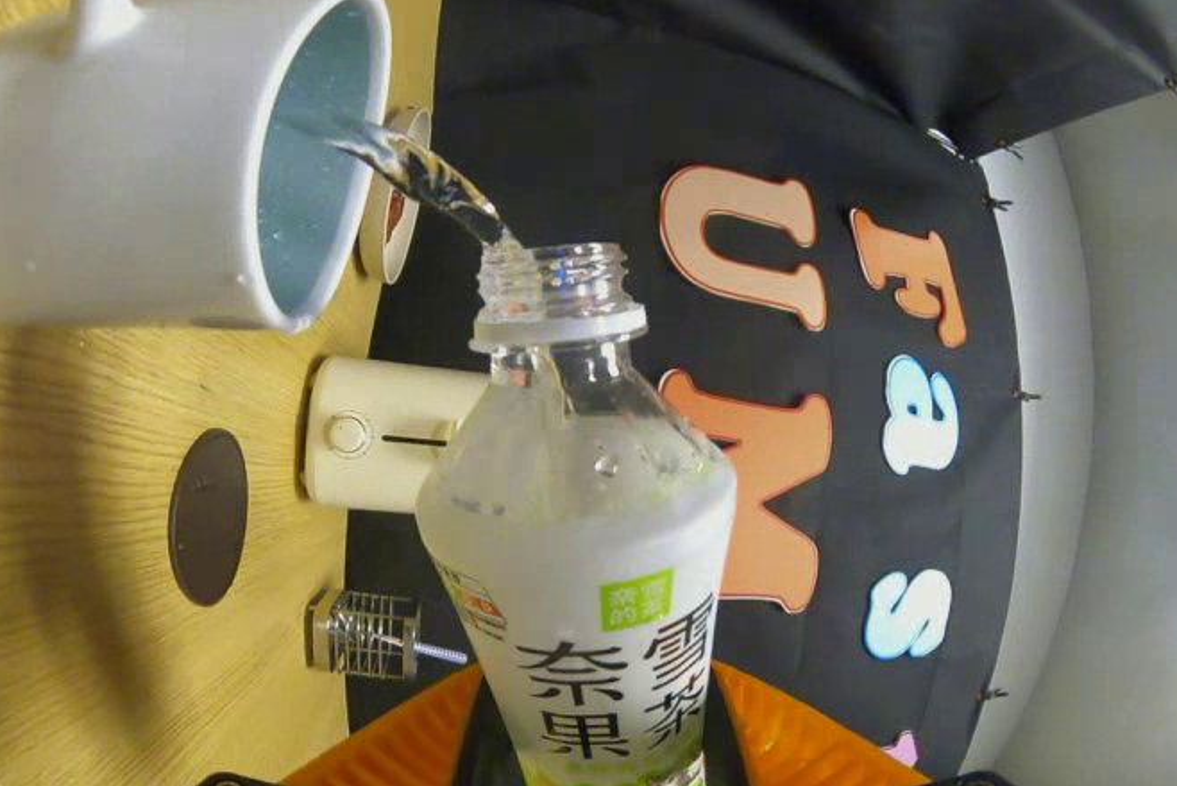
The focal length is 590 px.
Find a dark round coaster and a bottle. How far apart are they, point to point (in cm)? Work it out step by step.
Dark round coaster: pixel (210, 514), depth ≈ 23.9 cm
Bottle: pixel (594, 580), depth ≈ 8.2 cm
Difference across the image ≈ 19.8 cm
Depth difference = 23.9 - 8.2 = 15.7 cm
Straight-line distance = √(difference across the image² + depth difference²) = √(19.8² + 15.7²) = 25.3 cm
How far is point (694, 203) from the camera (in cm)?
90.1
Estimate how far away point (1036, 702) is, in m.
2.00
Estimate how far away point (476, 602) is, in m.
0.09
